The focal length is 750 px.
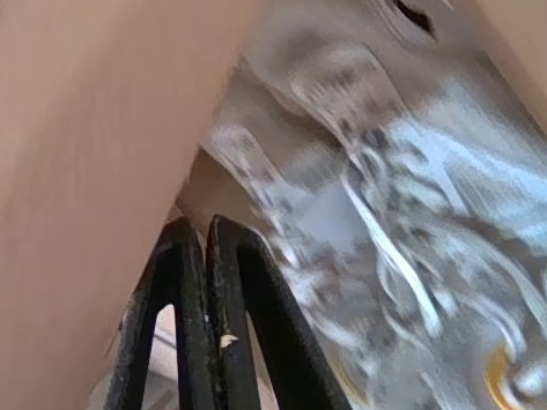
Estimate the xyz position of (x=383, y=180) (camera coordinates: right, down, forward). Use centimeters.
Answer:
(4.2, -0.9, 31.0)

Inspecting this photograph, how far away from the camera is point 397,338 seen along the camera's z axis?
32.2 cm

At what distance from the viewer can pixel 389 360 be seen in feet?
1.063

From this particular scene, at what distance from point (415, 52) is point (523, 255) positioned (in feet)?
0.272

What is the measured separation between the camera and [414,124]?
0.979ft

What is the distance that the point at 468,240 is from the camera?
295 millimetres

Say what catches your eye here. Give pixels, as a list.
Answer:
- laced shoe [473,333]

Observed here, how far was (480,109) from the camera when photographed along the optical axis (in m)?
0.281

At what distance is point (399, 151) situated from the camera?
0.305 m

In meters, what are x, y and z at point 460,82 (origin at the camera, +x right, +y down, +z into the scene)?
(0.064, -0.043, 0.284)

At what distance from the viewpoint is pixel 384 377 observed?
324 mm

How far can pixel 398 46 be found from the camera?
294mm

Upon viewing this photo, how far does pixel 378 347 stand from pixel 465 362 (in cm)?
4.2
